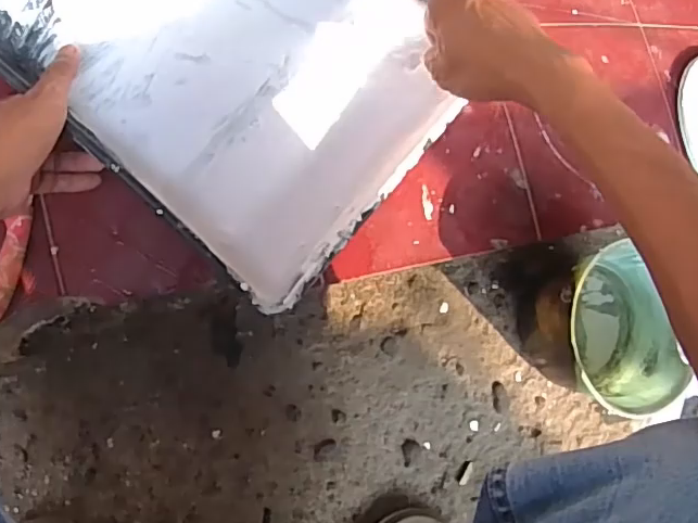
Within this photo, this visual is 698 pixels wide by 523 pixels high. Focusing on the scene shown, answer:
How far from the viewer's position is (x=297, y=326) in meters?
0.560

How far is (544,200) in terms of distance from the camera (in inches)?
22.81

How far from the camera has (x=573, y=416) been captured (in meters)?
0.617

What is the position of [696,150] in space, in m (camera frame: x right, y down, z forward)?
(0.366, -0.129, 0.627)

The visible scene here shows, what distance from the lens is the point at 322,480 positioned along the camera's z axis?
1.826 ft

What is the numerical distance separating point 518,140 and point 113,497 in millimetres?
472

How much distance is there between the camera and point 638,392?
21.34 inches

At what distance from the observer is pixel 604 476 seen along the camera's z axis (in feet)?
0.912

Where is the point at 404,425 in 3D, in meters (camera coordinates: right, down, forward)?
(0.051, 0.143, 0.576)

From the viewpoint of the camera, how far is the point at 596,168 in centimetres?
32.0

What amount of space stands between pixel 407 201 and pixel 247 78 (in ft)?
0.535

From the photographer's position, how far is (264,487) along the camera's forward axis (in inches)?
21.42

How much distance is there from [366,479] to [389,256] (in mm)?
195

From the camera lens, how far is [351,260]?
536 mm

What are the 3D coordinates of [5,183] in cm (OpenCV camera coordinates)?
(-18.5, -4.9, 33.2)
